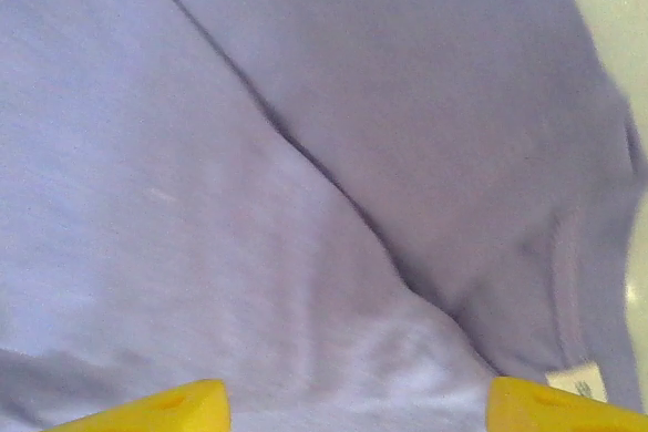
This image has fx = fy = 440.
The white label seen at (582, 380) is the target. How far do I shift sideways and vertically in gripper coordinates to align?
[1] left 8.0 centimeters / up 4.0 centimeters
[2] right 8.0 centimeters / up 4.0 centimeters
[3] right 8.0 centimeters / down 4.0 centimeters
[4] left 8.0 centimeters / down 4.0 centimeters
3
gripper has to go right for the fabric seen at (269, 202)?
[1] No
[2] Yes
1
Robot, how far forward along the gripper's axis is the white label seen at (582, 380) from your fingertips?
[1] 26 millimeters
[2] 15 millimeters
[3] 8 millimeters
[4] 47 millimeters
4
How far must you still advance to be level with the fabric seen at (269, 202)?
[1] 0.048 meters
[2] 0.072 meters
2
